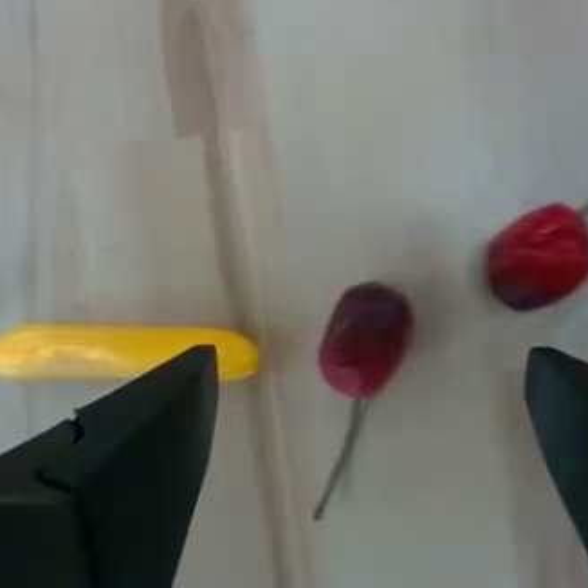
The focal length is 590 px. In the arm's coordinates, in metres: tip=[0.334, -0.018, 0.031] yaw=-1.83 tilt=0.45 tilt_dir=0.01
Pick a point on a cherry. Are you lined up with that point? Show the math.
Cherry: pixel (367, 336)
Where the gripper would land: (377, 366)
Gap right in the image ≈ -0.003 m
Gap up in the image ≈ 0.007 m
Image right, in the arm's axes = (cos(yaw), sin(yaw)) = (cos(-1.83), sin(-1.83)) = (-0.256, -0.967)
Image up, in the arm's axes = (-sin(yaw), cos(yaw)) = (0.967, -0.256)
Move = gap right × image right + gap up × image up = -0.003 × (-0.256, -0.967) + 0.007 × (0.967, -0.256) = (0.008, 0.001) m
Target = tip + move = (0.334, -0.018) + (0.008, 0.001) = (0.342, -0.017) m
Distance to move = √(0.008² + 0.001²) = 0.008 m
Lined up (within 0.02 m)? 0.008 < 0.02, so yes
